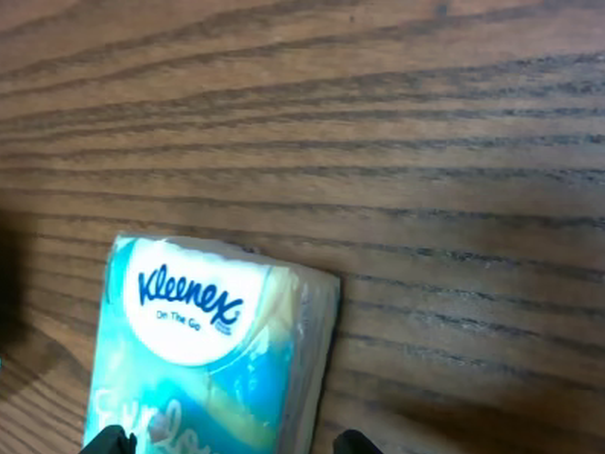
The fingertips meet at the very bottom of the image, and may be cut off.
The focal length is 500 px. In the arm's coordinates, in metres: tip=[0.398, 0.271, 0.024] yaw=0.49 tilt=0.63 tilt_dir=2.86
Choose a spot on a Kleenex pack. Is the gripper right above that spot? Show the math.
Kleenex pack: pixel (208, 366)
Where the gripper would land: (259, 443)
Gap right in the image ≈ -0.011 m
Gap up in the image ≈ 0.015 m
Image right, in the arm's axes = (cos(yaw), sin(yaw)) = (cos(0.49), sin(0.49)) = (0.882, 0.471)
Image up, in the arm's axes = (-sin(yaw), cos(yaw)) = (-0.471, 0.882)
Move = gap right × image right + gap up × image up = -0.011 × (0.882, 0.471) + 0.015 × (-0.471, 0.882) = (-0.017, 0.008) m
Target = tip + move = (0.398, 0.271) + (-0.017, 0.008) = (0.381, 0.279) m
Length of the move = √((-0.017)² + 0.008²) = 0.019 m
Lined up (within 0.02 m)? 0.019 < 0.02, so yes
